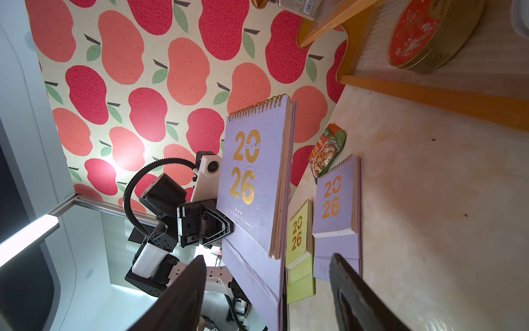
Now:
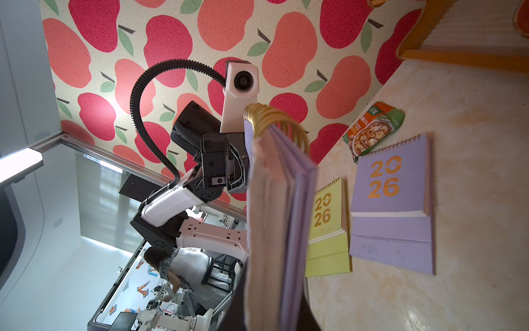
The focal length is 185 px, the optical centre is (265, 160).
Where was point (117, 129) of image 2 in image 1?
[118, 184]
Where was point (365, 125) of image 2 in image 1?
[321, 148]
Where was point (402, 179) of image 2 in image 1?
[341, 199]
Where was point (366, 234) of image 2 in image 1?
[322, 255]
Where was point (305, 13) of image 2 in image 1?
[253, 62]
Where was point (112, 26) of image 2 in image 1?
[103, 104]
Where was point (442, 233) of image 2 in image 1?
[366, 248]
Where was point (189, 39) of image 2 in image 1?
[164, 102]
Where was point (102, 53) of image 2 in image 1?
[98, 125]
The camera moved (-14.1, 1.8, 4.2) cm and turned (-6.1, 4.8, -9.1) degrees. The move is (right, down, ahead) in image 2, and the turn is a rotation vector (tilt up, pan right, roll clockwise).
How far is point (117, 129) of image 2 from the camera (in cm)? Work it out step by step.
Same point in image 1: (118, 184)
Lens distortion: small
Without the rotation = (118, 184) rotated by (6.1, -4.8, 9.1) degrees = (91, 139)
Shift in x = 91 - 117 = -26 px
Pixels from centre = 91 - 265 = -174 px
Depth = (focal length × move right - pixels from centre × move ahead) / shift = (185 × (-14.1) - (-174) × 4.2) / (-26) = (-2608.5 - (-730.8)) / (-26) = -1877.7 / (-26) = 72.2 cm
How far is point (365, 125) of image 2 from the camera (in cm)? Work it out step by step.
Same point in image 1: (321, 148)
Lens distortion: small
Without the rotation = (321, 148) rotated by (6.1, -4.8, 9.1) degrees = (308, 136)
Shift in x = 308 - 365 = -57 px
Pixels from centre = 308 - 265 = 43 px
Depth = (focal length × move right - pixels from centre × move ahead) / shift = (185 × (-14.1) - 43 × 4.2) / (-57) = (-2608.5 - 180.6) / (-57) = -2789.1 / (-57) = 48.9 cm
